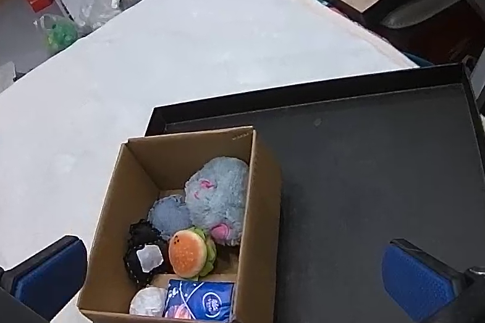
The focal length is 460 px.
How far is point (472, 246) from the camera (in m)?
0.397
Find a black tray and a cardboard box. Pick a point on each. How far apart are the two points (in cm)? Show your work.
Black tray: pixel (380, 159), depth ≈ 49.8 cm
Cardboard box: pixel (157, 167), depth ≈ 52.7 cm
Offset in the image plane ≈ 25.3 cm
Depth offset = 52.7 - 49.8 = 2.9 cm
Total distance = √(offset in the image plane² + depth offset²) = √(25.3² + 2.9²) = 25.5 cm
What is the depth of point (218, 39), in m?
0.751
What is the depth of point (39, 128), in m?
0.773
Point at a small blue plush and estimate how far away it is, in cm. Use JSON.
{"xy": [219, 189], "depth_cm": 45.1}
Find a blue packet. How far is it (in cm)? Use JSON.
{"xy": [201, 301], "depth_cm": 42.4}
